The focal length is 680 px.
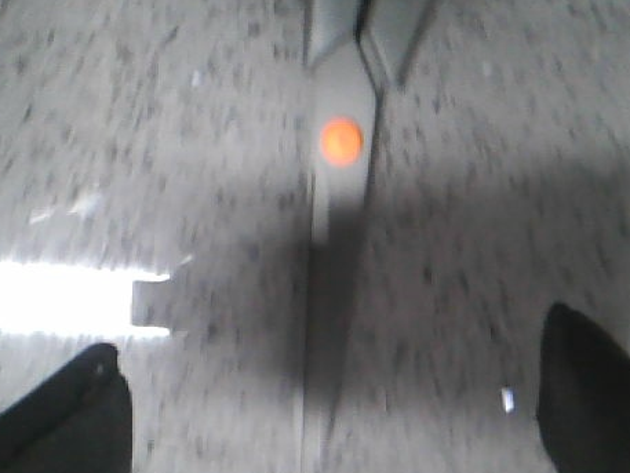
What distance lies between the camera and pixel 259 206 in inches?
6.57

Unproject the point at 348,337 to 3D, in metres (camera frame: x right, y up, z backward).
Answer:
(0.008, -0.025, -0.171)

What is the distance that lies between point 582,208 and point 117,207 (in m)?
0.115

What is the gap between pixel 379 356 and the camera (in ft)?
0.565

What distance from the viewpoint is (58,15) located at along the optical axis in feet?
0.528

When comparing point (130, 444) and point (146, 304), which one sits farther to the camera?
point (146, 304)

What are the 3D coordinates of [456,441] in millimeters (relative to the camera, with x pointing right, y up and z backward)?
(36, -52, -175)

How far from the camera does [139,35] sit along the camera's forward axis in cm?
16.2

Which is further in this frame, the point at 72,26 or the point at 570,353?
the point at 72,26

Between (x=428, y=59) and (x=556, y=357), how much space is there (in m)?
0.084

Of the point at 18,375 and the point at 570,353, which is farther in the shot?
the point at 18,375

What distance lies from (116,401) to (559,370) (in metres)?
0.070

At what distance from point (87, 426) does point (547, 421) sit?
0.242 feet

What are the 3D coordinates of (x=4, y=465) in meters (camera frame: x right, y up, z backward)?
(-0.035, -0.026, -0.080)

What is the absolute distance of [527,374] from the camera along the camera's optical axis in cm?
17.3

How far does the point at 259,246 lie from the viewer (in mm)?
168

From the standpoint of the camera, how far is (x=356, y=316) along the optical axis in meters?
0.171

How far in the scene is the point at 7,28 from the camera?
0.161 metres

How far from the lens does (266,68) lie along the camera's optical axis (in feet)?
0.536

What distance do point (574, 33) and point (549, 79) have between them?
0.012 m

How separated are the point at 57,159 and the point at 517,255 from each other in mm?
115
